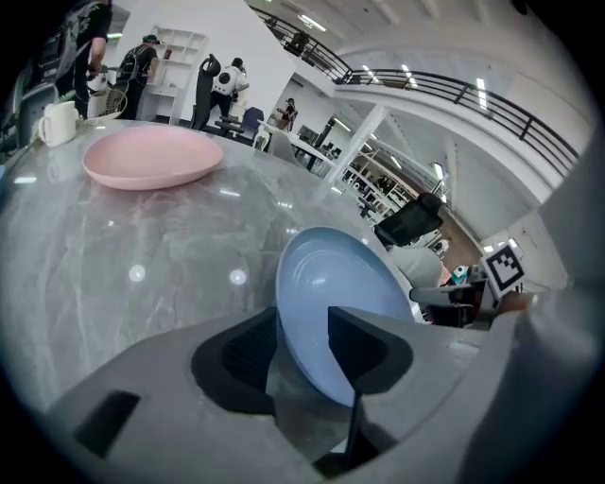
The spot at pixel (319, 190) — depth in mm? Tell me briefly.
About 464 mm.
distance from camera to the spot at pixel (422, 267) in mm? Answer in a sentence.
It's about 828 mm away.
What's the depth of the spot at pixel (364, 272) in this frame in mm? Tell me briefly.
Maybe 194 mm.
how far apart the spot at pixel (364, 272) and the spot at pixel (422, 267)
Give it in mm. Tell me briefly.
About 1003 mm, straight-line.
More than 2000 mm between the camera and the spot at pixel (394, 228)?
no
Can you see whether the spot at pixel (191, 224) or the spot at pixel (179, 248) is farther from the camera? Tell me briefly.
The spot at pixel (191, 224).
